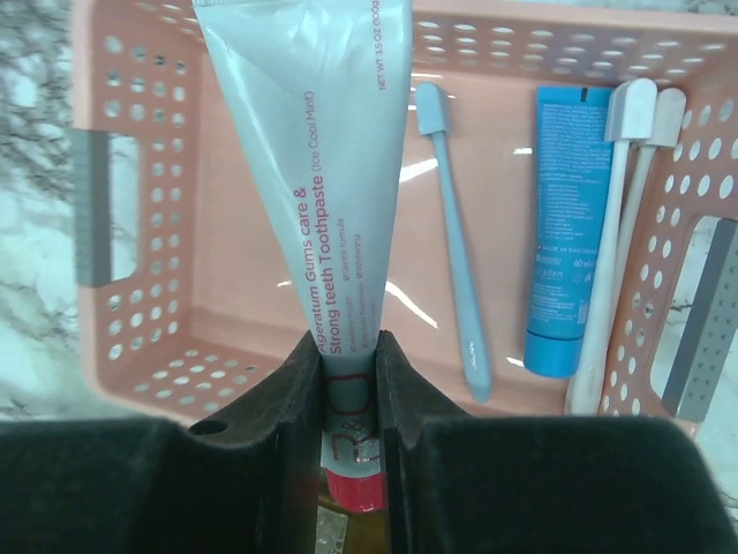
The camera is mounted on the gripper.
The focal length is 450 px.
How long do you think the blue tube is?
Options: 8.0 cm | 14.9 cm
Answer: 14.9 cm
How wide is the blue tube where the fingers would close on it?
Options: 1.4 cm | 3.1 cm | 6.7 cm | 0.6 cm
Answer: 3.1 cm
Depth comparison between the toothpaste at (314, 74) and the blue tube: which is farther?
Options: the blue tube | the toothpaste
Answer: the blue tube
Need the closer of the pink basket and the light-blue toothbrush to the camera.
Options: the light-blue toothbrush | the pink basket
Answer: the light-blue toothbrush
